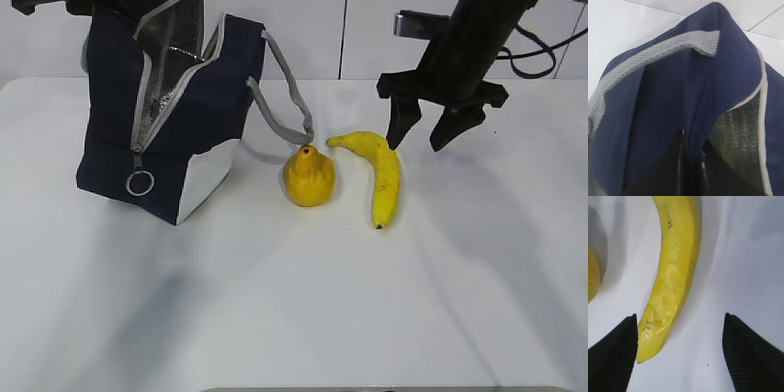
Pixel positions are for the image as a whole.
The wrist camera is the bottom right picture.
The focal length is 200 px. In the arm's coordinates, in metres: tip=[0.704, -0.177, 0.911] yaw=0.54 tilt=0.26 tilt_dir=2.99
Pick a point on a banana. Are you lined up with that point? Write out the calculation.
Banana: pixel (672, 269)
Spot straight below the gripper: (695, 289)
Offset right in the picture ≈ -0.016 m
Offset up in the picture ≈ 0.026 m
Picture right, in the arm's axes = (cos(yaw), sin(yaw)) = (cos(0.54), sin(0.54)) = (0.858, 0.514)
Picture up, in the arm's axes = (-sin(yaw), cos(yaw)) = (-0.514, 0.858)
Move = offset right · picture right + offset up · picture up = -0.016 · (0.858, 0.514) + 0.026 · (-0.514, 0.858) = (-0.027, 0.014) m
New position = tip + move = (0.704, -0.177) + (-0.027, 0.014) = (0.677, -0.163) m
Length of the move = √((-0.027)² + 0.014²) = 0.030 m
Lined up (within 0.02 m)? 0.030 ≥ 0.02, so no
